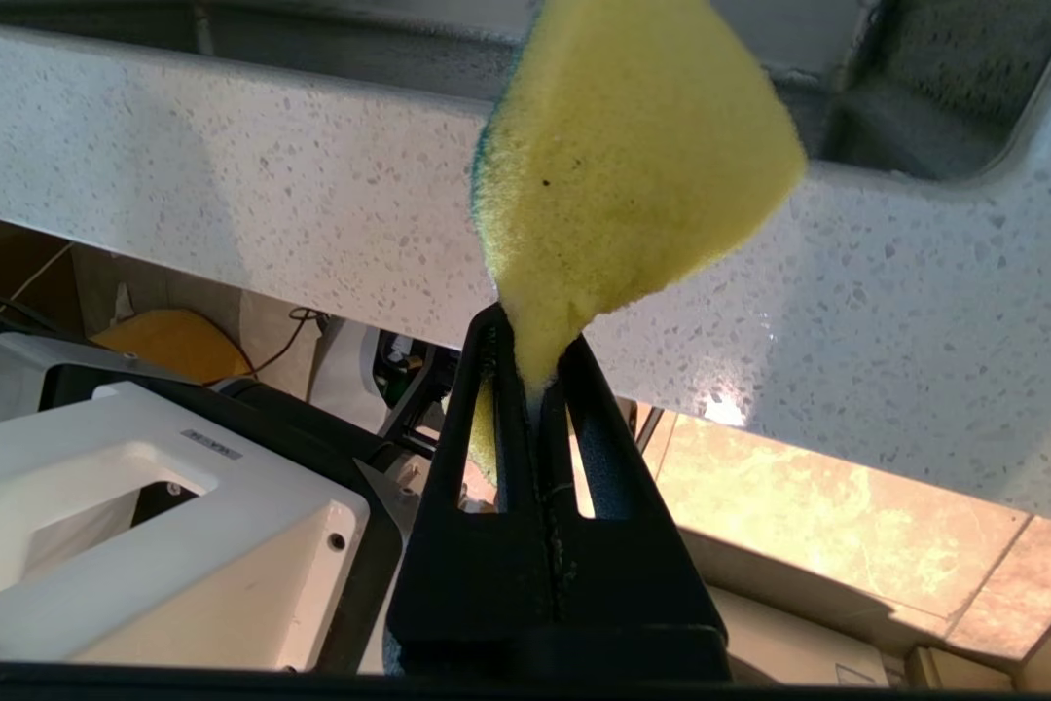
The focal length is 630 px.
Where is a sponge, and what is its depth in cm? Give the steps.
Position in the image: (627, 166)
Endpoints: (483, 251), (741, 43)
Size in pixels = sqrt((741 - 483)^2 + (251 - 43)^2) = 331 px
True size ≈ 5.4 cm
Depth = focal length * true size / size in pixels = 630 * 5.4 / 331 = 10.3 cm
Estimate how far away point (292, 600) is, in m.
0.385
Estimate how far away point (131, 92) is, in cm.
30.1
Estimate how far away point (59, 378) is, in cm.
43.5
